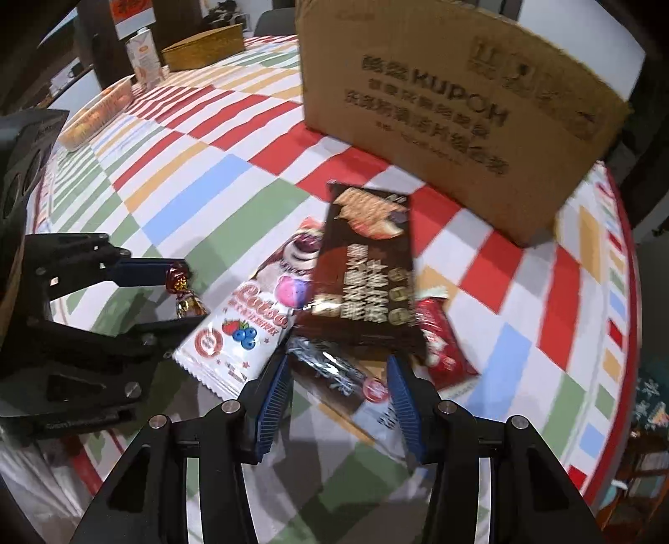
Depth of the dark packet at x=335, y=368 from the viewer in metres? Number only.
0.121

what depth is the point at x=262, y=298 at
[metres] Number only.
0.123

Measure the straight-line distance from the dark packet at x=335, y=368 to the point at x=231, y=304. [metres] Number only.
0.059

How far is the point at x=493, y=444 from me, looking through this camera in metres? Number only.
0.061

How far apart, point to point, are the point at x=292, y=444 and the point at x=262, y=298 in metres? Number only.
0.081

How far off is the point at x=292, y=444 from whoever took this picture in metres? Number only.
0.121

